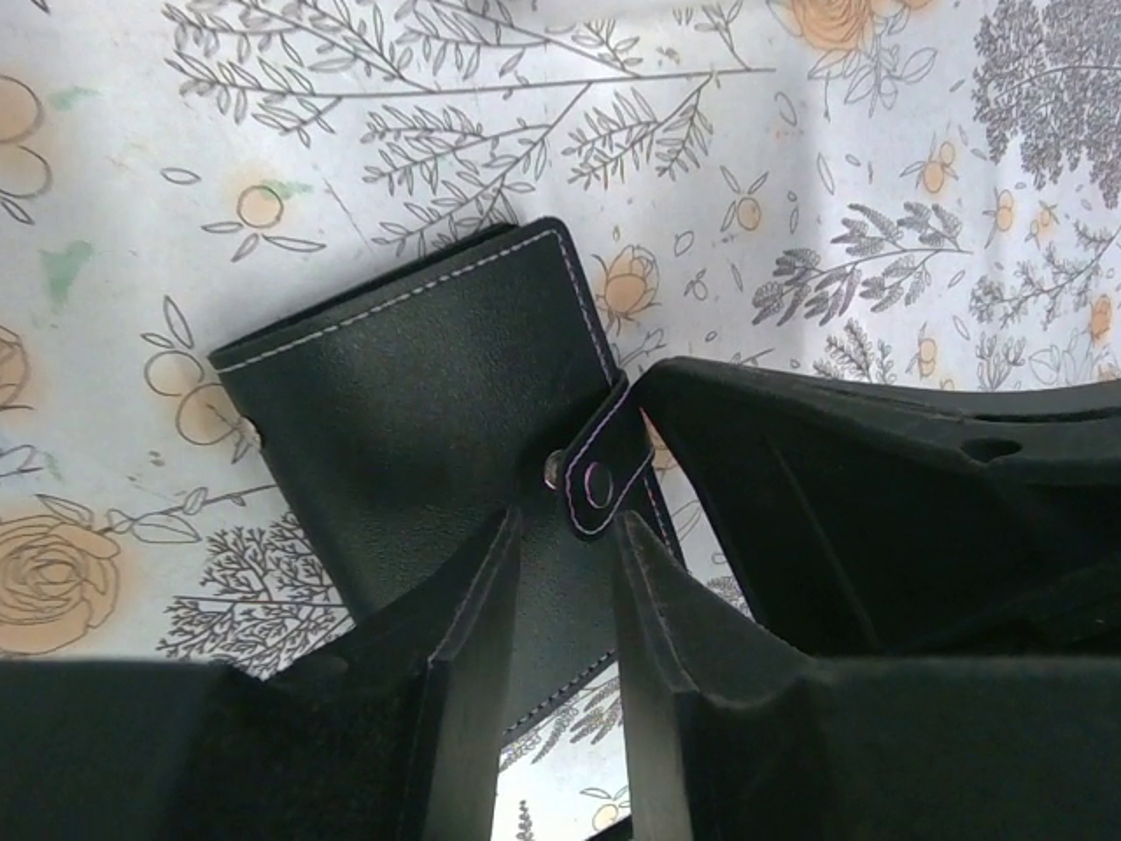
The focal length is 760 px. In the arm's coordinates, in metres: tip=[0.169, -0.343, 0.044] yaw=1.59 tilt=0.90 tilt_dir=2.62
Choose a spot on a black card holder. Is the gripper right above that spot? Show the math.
Black card holder: at (433, 395)
Going straight down, the gripper lands at: (518, 502)
Gap right in the image ~ -0.020 m
Gap up in the image ~ 0.025 m
Image right, in the arm's axes = (cos(yaw), sin(yaw)) = (cos(1.59), sin(1.59)) = (-0.019, 1.000)
Image up, in the arm's axes = (-sin(yaw), cos(yaw)) = (-1.000, -0.019)
Move = gap right * image right + gap up * image up = -0.020 * (-0.019, 1.000) + 0.025 * (-1.000, -0.019) = (-0.025, -0.020) m
Goal = tip + move = (0.169, -0.343) + (-0.025, -0.020) = (0.144, -0.363) m
Length of the move = sqrt((-0.025)**2 + (-0.020)**2) = 0.032 m
Lined up (within 0.02 m)? 0.032 >= 0.02, so no
